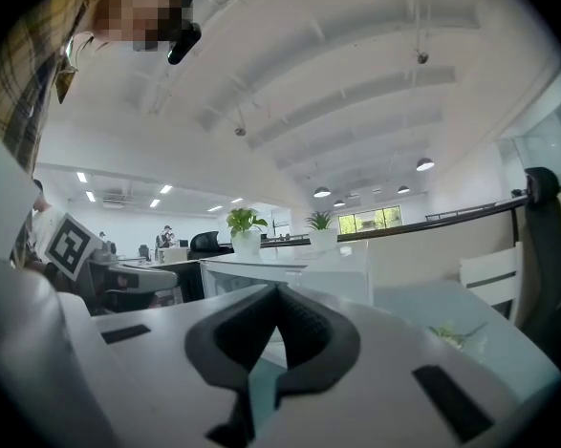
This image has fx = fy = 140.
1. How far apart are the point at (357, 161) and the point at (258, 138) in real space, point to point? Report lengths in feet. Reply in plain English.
It comes to 10.2 ft.
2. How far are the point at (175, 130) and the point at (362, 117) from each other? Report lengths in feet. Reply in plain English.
They're about 13.7 ft apart.
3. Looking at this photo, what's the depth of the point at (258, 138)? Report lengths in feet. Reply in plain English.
The camera is 11.3 ft from the point at (258, 138).
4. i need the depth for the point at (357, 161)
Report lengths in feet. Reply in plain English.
It's roughly 13.1 ft from the lens.
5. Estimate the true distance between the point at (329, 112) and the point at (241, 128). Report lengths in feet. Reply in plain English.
I get 6.7 ft.
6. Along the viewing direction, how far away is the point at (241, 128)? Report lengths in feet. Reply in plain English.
The camera is 7.0 ft from the point at (241, 128).
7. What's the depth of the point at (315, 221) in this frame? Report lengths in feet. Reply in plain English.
About 1.1 ft.
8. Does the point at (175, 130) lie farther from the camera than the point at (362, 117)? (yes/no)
no
